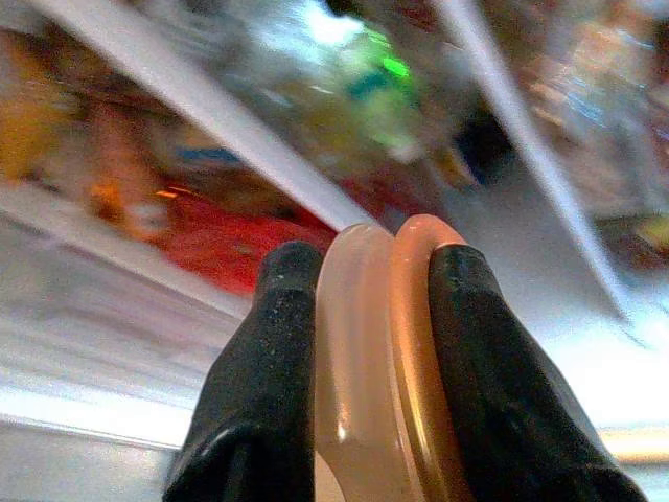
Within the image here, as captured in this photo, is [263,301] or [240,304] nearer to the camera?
[263,301]

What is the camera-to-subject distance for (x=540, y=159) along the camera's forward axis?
0.250 meters

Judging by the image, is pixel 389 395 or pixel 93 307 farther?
pixel 93 307

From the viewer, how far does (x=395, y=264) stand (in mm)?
90

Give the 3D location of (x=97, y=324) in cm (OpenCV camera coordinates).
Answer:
(-29.9, 9.5, 52.4)

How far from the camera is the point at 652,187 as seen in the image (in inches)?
11.37

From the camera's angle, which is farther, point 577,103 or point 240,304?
point 240,304

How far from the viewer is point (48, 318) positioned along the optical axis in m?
0.505

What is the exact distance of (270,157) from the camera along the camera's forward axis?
27.9 cm

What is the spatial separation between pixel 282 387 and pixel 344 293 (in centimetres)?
3.2

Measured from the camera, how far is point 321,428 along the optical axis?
0.237 ft

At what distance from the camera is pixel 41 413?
0.492 meters

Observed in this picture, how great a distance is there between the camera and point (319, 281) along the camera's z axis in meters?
0.091

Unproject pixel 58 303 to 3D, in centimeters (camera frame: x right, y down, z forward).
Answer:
(-32.3, 6.4, 48.4)

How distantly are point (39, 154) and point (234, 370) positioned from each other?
362 mm

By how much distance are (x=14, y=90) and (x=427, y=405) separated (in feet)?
1.184

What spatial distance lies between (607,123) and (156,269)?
0.376m

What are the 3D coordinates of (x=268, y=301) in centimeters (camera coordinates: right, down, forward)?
(-1.2, 0.9, 7.4)

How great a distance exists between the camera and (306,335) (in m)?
0.068

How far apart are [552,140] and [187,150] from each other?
30.3cm

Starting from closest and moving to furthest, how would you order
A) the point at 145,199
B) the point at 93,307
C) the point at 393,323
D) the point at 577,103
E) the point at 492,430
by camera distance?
the point at 492,430 → the point at 393,323 → the point at 577,103 → the point at 145,199 → the point at 93,307

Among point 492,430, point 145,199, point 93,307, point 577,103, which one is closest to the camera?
point 492,430

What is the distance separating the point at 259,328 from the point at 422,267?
0.039 m
